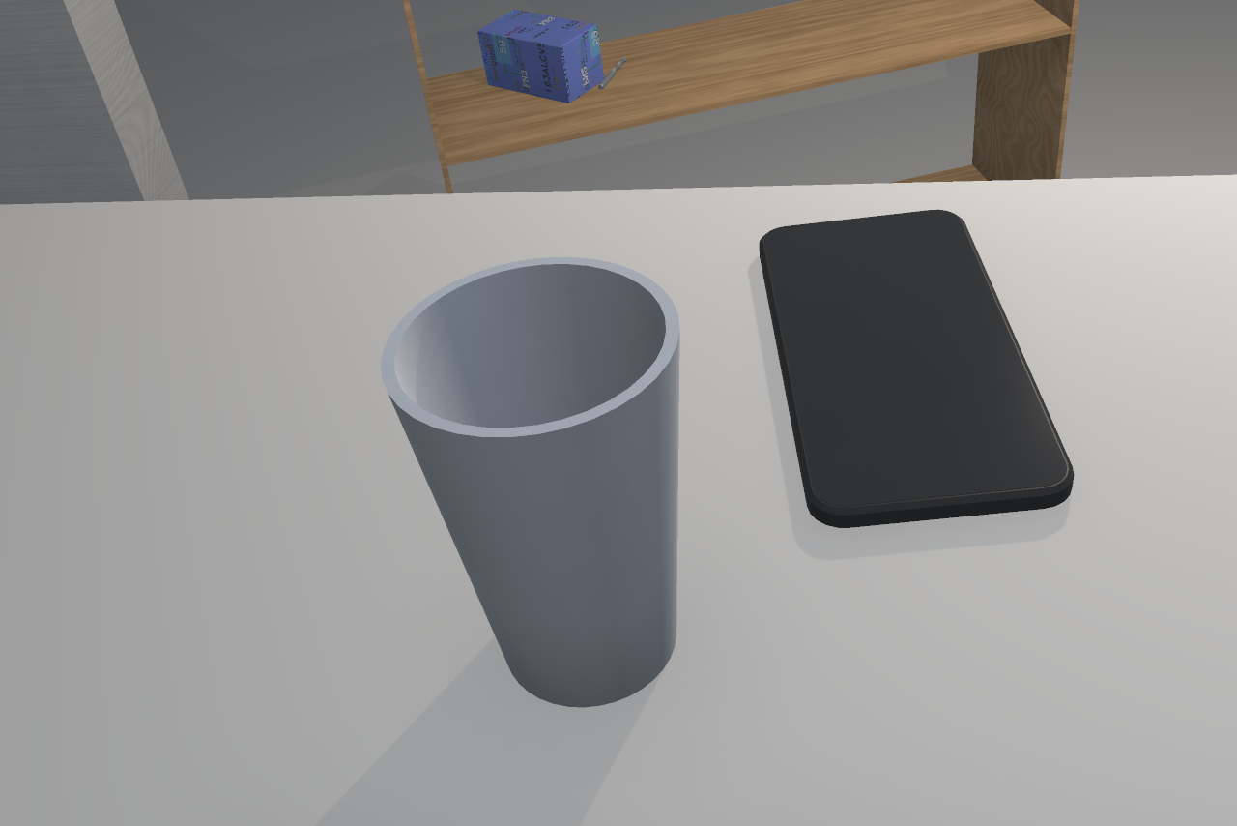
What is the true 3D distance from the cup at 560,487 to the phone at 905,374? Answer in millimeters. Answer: 169
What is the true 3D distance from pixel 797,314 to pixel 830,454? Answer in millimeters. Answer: 72
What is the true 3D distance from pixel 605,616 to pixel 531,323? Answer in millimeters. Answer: 73
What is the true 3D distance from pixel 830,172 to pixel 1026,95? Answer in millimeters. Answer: 315
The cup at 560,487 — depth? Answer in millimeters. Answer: 266
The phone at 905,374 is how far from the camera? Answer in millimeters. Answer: 398
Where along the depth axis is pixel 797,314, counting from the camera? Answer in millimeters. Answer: 429
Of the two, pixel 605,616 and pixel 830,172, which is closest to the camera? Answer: pixel 605,616
